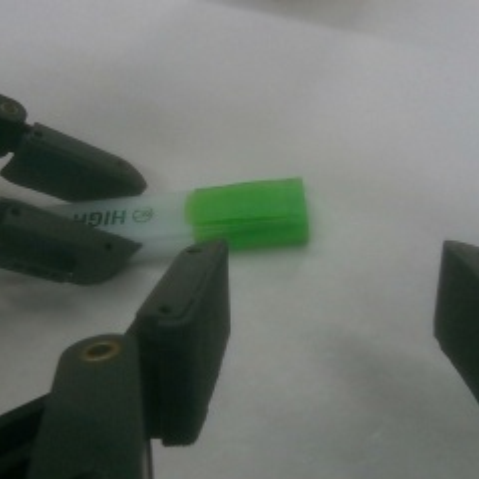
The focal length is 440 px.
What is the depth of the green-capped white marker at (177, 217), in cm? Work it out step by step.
Physical span ≈ 2.0 cm
Endpoints: (175, 192), (180, 246)
Span in pixels = √((180 - 175)² + (246 - 192)²) = 54 px
Depth = focal length · physical span / span in pixels = 440 · 2.0 / 54 = 16.3 cm
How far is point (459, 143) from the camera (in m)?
0.183
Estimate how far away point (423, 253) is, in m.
0.156
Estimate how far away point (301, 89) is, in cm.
20.8
